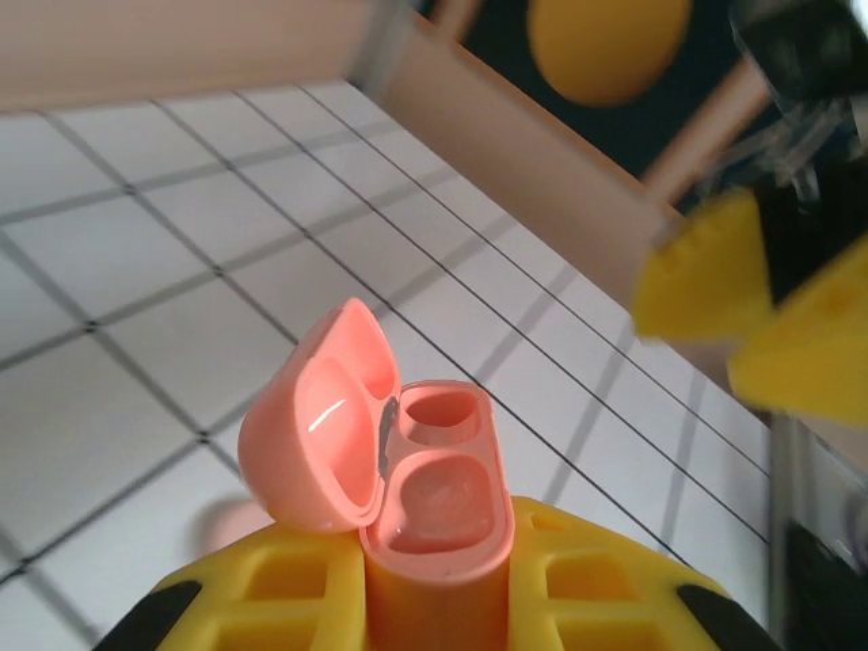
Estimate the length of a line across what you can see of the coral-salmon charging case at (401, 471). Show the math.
True span ≈ 3.9 cm
Opposite edges: (273, 378), (510, 551)
Span in the image = √((510 − 273)² + (551 − 378)²) = 293 px
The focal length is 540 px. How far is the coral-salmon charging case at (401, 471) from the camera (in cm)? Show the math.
Distance from the camera = focal length × true span ÷ span in the image = 540 × 3.9 ÷ 293 = 7.2 cm
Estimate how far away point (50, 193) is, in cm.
37.7
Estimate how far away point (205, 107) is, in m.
0.534
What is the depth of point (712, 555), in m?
0.449
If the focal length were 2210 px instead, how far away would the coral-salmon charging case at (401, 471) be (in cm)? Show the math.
Distance from the camera = focal length × true span ÷ span in the image = 2210 × 3.9 ÷ 293 = 29.4 cm
